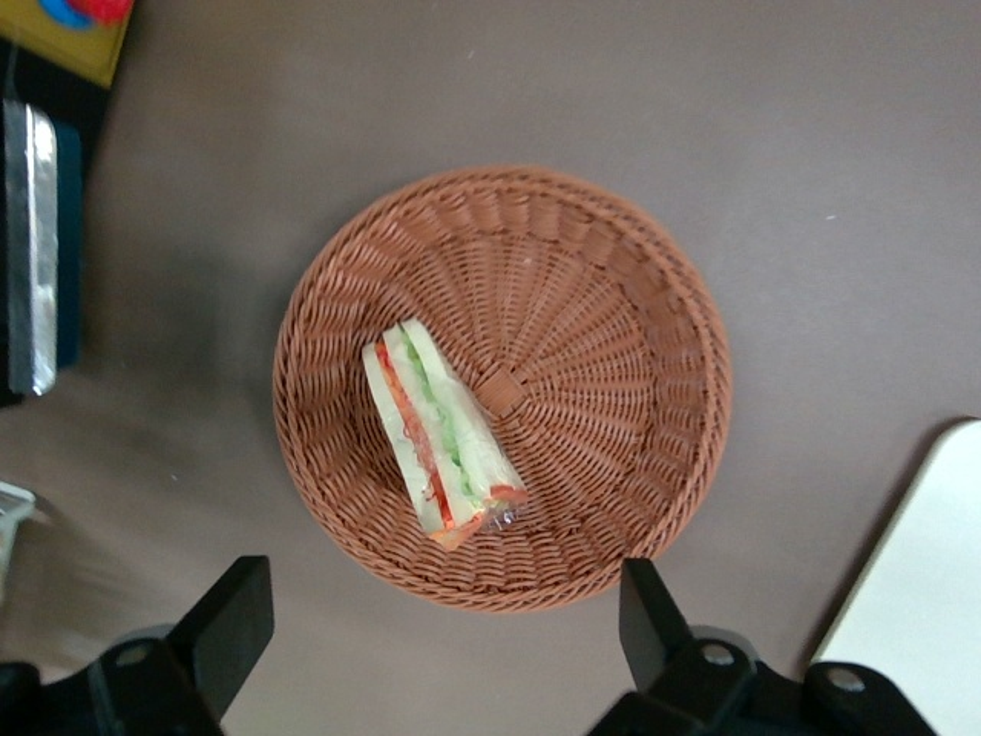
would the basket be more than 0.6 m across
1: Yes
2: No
2
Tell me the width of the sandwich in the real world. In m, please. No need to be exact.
0.06 m
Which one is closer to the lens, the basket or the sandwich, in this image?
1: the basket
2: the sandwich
2
